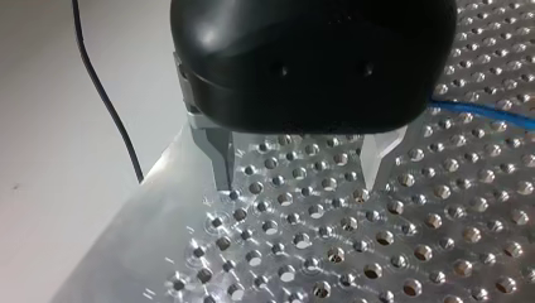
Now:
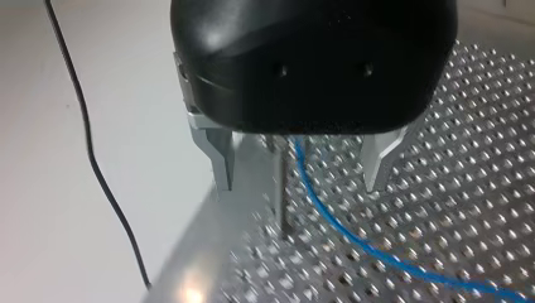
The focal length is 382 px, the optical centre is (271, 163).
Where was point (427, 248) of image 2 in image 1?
[482, 135]
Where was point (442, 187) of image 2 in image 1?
[499, 71]
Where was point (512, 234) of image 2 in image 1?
out of view
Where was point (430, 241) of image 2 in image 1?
[487, 128]
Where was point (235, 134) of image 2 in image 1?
hidden
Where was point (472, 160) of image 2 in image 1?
out of view
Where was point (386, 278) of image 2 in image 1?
[430, 169]
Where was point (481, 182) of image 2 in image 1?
out of view
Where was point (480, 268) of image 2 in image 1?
out of view
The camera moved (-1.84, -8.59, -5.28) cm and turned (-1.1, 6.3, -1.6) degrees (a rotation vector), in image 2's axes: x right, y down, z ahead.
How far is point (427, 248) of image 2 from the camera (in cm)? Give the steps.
In image 1: (482, 135)
Lens distortion: small
With the camera's turn undone = (482, 135) rotated by (1.1, -6.3, 1.6) degrees = (431, 134)
Disparity in y = 134 - 248 = -114 px
Pixels from centre = 134 - 163 = -29 px
Depth = (focal length * move down - pixels from centre * move ahead) / disparity = (382 * (-8.59) - (-29) * (-5.28)) / (-114) = (-3281.38 - 153.12) / (-114) = -3434.5 / (-114) = 30.1 cm
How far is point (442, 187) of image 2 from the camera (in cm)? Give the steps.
In image 1: (499, 71)
Lens distortion: small
With the camera's turn undone = (499, 71) rotated by (1.1, -6.3, 1.6) degrees = (449, 74)
Disparity in y = 74 - 187 = -113 px
Pixels from centre = 74 - 163 = -89 px
Depth = (focal length * move down - pixels from centre * move ahead) / disparity = (382 * (-8.59) - (-89) * (-5.28)) / (-113) = (-3281.38 - 469.92) / (-113) = -3751.3 / (-113) = 33.2 cm
